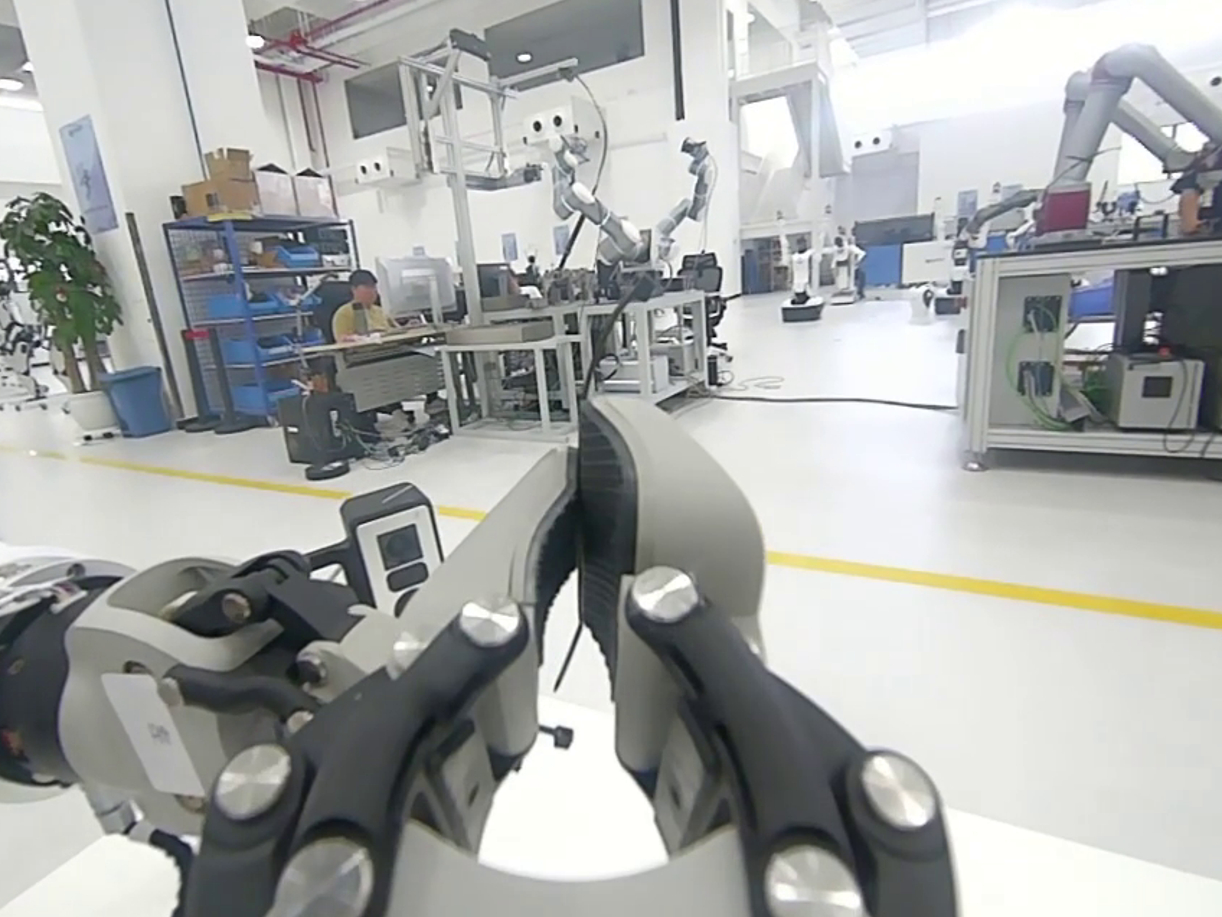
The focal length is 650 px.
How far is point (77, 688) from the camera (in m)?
0.18
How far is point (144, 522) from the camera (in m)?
3.06
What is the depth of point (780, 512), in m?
2.58
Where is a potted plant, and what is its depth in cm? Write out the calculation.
Location: (42, 238)
Edges: (42, 321), (113, 293)
Size in pixels = √((113 - 42)² + (321 - 293)²) = 76 px
Actual size ≈ 47.1 cm
Depth = focal length × actual size / size in pixels = 650 × 47.1 / 76 = 402.8 cm
